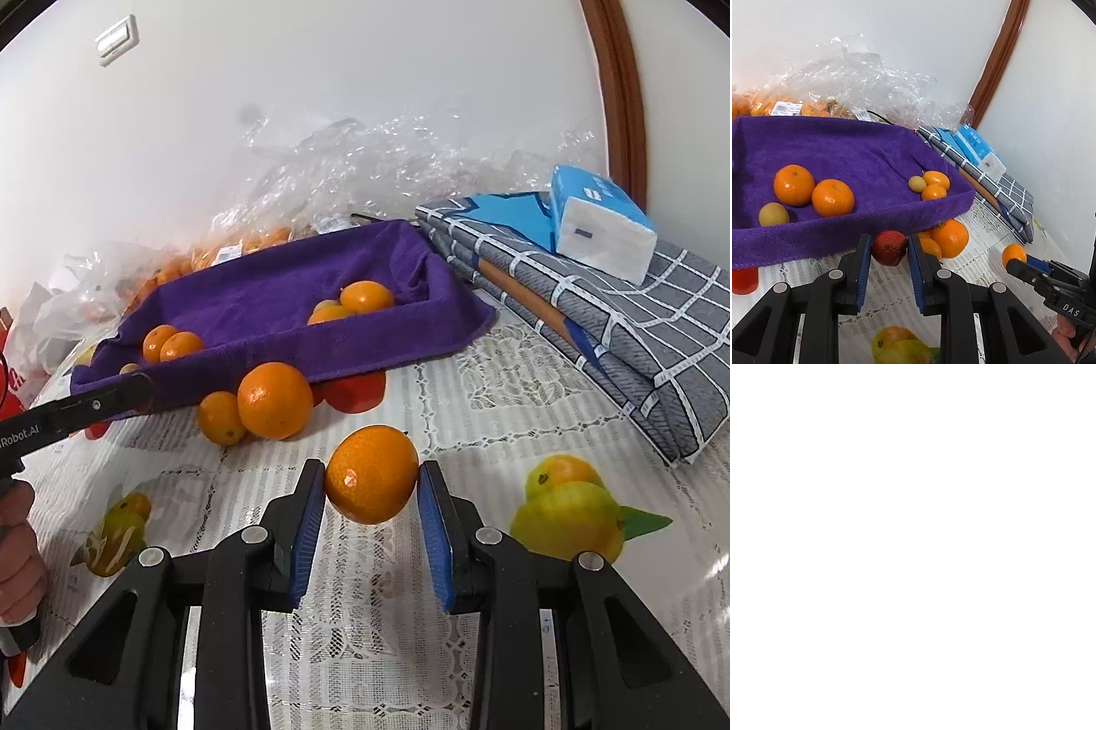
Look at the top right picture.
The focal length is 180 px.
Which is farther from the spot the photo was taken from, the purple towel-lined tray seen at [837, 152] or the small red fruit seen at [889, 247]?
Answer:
purple towel-lined tray
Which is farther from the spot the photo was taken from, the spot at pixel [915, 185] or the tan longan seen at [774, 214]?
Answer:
spot at pixel [915, 185]
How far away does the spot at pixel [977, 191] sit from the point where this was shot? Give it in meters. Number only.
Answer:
0.34
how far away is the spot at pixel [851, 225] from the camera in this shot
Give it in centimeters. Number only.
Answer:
13
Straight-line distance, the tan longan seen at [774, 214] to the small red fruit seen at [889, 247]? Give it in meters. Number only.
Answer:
0.09
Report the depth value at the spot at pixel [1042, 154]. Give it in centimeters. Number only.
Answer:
54
